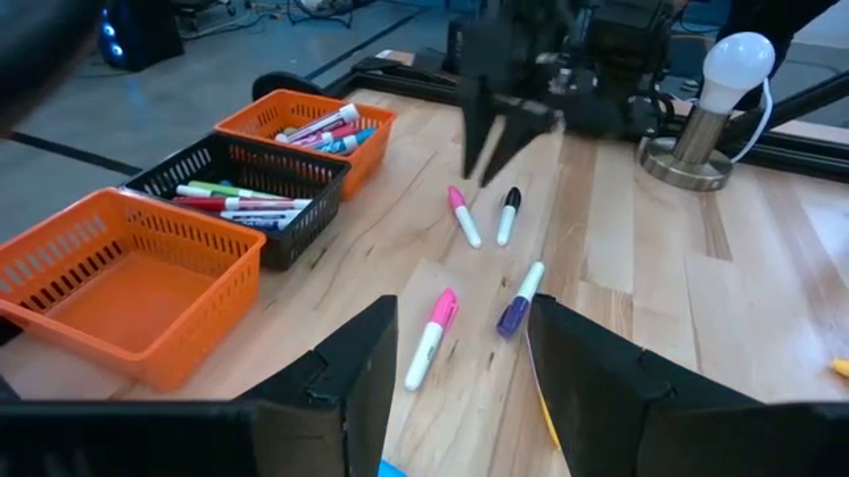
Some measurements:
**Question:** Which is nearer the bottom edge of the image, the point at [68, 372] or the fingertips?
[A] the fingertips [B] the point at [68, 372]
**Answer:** [B]

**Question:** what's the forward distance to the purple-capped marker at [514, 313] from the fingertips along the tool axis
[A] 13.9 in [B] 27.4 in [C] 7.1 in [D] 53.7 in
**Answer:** [C]

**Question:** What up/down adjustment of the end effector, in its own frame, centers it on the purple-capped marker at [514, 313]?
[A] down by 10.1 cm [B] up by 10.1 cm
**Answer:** [A]

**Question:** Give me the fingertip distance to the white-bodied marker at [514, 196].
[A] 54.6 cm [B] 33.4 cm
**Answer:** [B]

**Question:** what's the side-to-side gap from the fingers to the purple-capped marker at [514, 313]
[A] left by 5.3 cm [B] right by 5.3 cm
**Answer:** [B]

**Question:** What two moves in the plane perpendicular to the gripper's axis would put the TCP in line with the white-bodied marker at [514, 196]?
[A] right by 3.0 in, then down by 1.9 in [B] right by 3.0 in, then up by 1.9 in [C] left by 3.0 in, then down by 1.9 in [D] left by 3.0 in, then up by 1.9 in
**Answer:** [A]

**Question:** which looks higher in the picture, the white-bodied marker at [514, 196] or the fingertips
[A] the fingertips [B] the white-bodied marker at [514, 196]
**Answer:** [B]

